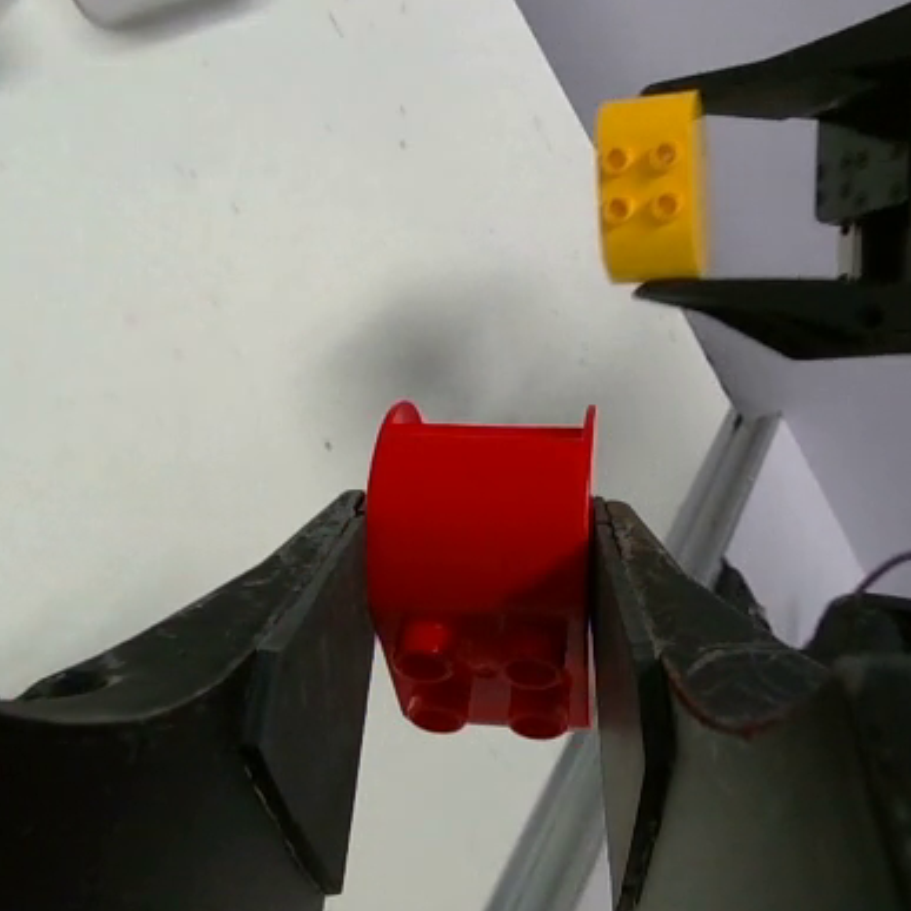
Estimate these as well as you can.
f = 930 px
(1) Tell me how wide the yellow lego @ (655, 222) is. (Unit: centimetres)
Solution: About 3.4 centimetres.
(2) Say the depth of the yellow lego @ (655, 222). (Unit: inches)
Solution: About 12.0 inches.
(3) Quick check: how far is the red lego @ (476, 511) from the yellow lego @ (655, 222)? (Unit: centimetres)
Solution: About 19.8 centimetres.
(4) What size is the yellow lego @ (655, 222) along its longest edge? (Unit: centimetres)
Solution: About 6.1 centimetres.
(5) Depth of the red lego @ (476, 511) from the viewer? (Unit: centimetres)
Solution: About 12.9 centimetres.
